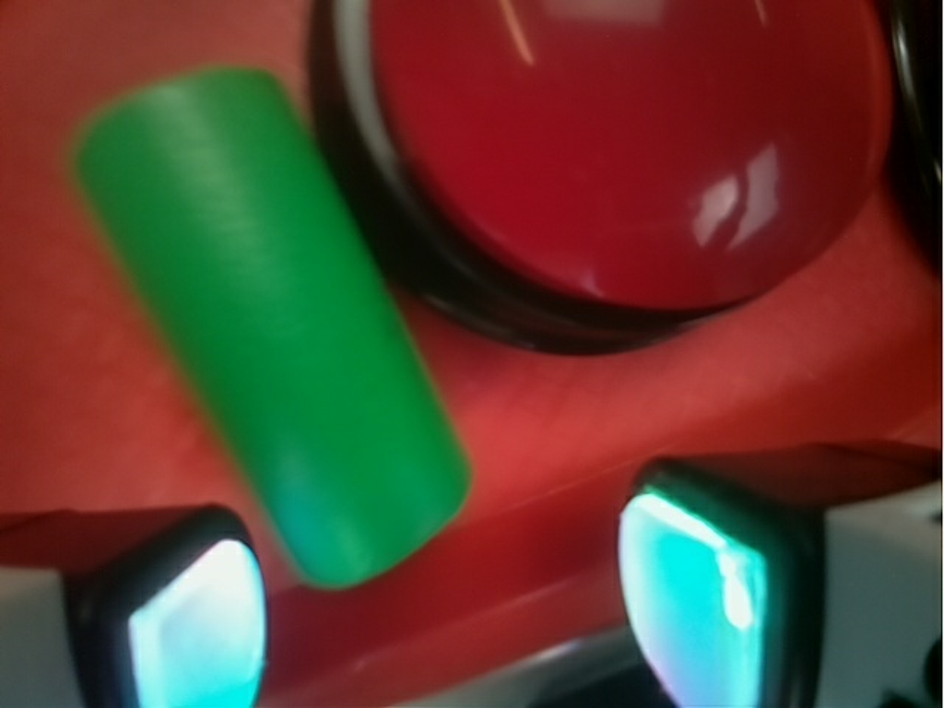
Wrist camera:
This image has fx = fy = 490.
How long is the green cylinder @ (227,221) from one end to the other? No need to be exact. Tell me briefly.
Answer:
Roughly 6 cm.
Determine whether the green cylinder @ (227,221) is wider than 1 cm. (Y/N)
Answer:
Y.
